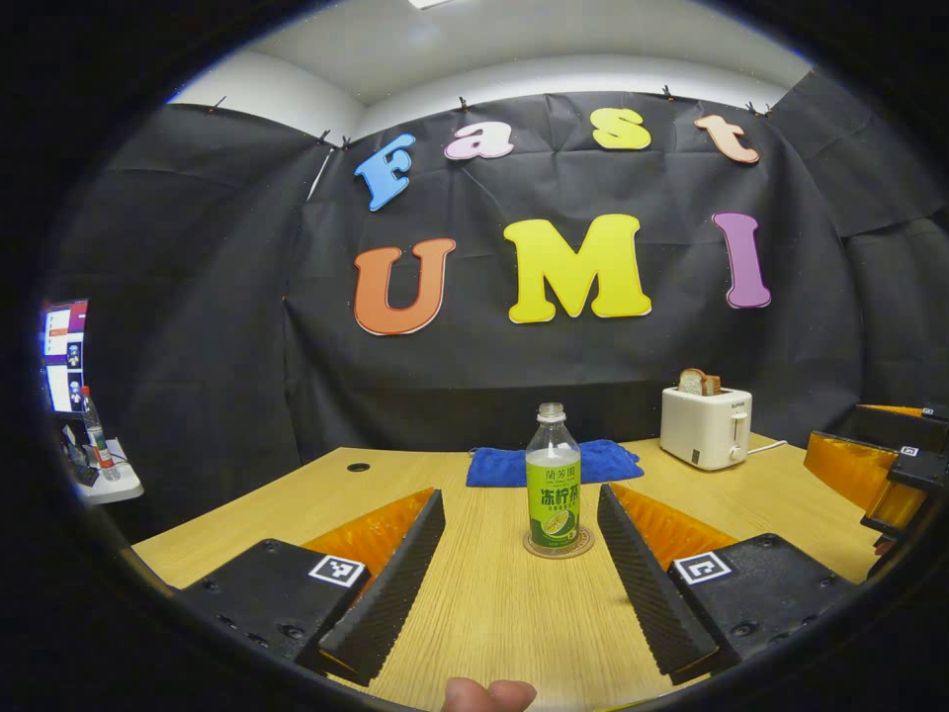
Prompt: Not the length, the width: how wide is the bottle? Measure in centimetres. Number only.
Response: 5.3

